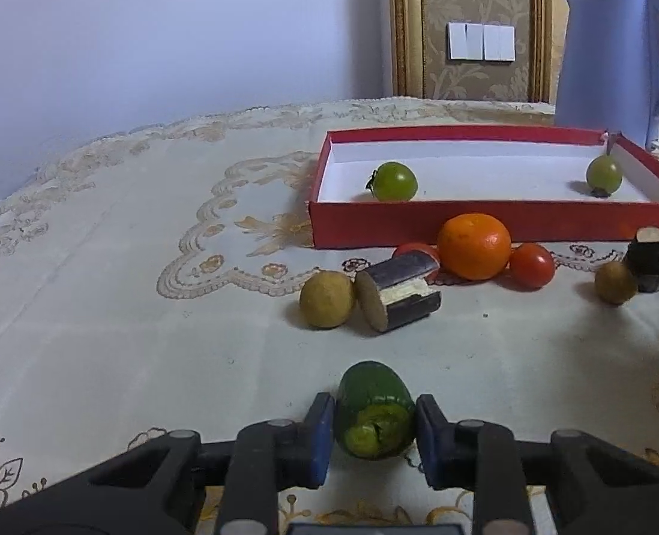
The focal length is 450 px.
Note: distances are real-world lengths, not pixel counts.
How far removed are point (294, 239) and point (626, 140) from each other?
1.206 ft

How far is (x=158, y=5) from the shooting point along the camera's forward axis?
858mm

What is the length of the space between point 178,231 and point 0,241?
0.848ft

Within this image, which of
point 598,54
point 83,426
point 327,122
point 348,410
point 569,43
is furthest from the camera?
point 327,122

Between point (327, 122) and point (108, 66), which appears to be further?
point (108, 66)

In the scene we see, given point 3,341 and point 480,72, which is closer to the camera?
point 3,341

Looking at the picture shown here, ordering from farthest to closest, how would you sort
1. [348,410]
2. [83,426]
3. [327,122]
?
[327,122] → [83,426] → [348,410]

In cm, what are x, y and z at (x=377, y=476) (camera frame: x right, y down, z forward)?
(1.7, 7.8, 15.4)

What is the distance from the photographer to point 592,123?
0.474 metres

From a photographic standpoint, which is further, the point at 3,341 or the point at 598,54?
the point at 598,54

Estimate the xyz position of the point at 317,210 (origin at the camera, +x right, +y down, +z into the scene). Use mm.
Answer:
(-8, -37, 289)

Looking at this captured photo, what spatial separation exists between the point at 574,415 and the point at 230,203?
12.72 inches

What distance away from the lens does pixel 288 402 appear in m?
0.190

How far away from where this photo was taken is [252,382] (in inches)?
7.94

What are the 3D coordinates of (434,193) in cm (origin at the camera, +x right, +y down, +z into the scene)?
(8.8, -6.3, 36.8)

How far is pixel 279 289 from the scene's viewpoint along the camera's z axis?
10.48 inches

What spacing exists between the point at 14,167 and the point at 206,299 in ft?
3.555

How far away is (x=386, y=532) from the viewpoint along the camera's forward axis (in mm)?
59

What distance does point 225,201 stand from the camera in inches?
15.63

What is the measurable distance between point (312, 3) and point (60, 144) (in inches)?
27.86

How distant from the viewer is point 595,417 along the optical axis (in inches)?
6.24

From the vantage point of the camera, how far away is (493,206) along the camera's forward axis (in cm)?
27.4

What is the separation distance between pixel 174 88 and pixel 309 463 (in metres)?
1.054
